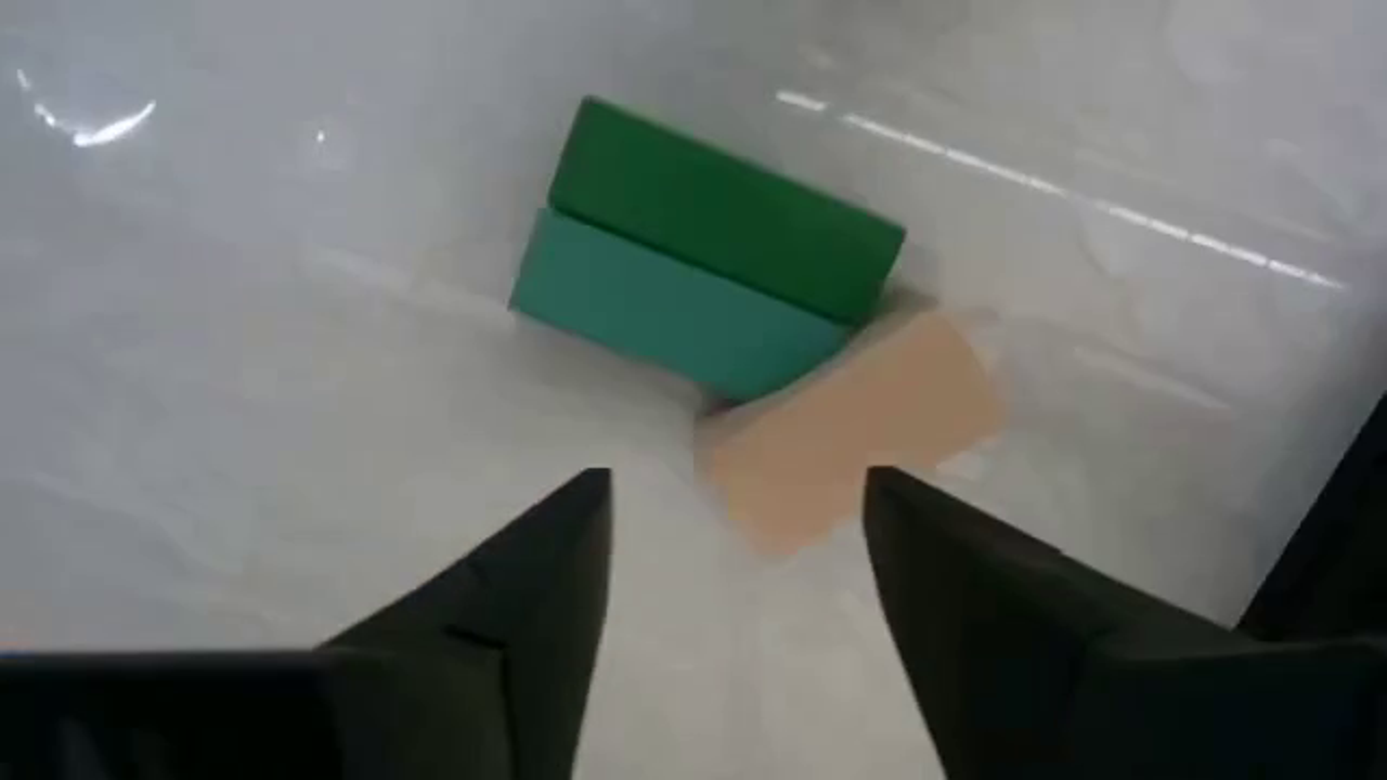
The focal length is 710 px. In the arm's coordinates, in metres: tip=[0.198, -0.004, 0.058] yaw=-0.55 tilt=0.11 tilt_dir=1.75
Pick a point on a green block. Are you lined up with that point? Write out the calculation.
Green block: at (646, 183)
Going straight down, the gripper lands at: (755, 411)
Error right in the image ≈ -0.025 m
Error up in the image ≈ 0.047 m
Image right, in the arm's axes = (cos(yaw), sin(yaw)) = (cos(-0.55), sin(-0.55)) = (0.853, -0.523)
Image up, in the arm's axes = (-sin(yaw), cos(yaw)) = (0.523, 0.853)
Move = error right × image right + error up × image up = -0.025 × (0.853, -0.523) + 0.047 × (0.523, 0.853) = (0.003, 0.053) m
New position = tip + move = (0.198, -0.004) + (0.003, 0.053) = (0.201, 0.049) m
Length of the move = √(0.003² + 0.053²) = 0.053 m
Lined up (within 0.02 m)? 0.053 ≥ 0.02, so no
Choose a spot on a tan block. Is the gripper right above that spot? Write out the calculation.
Tan block: at (898, 404)
Going straight down, the gripper lands at: (755, 411)
Error right in the image ≈ 0.029 m
Error up in the image ≈ 0.002 m
Image right, in the arm's axes = (cos(yaw), sin(yaw)) = (cos(-0.55), sin(-0.55)) = (0.853, -0.523)
Image up, in the arm's axes = (-sin(yaw), cos(yaw)) = (0.523, 0.853)
Move = error right × image right + error up × image up = 0.029 × (0.853, -0.523) + 0.002 × (0.523, 0.853) = (0.026, -0.013) m
New position = tip + move = (0.198, -0.004) + (0.026, -0.013) = (0.224, -0.017) m
Length of the move = √(0.026² + (-0.013)²) = 0.029 m
Lined up (within 0.02 m)? 0.029 ≥ 0.02, so no
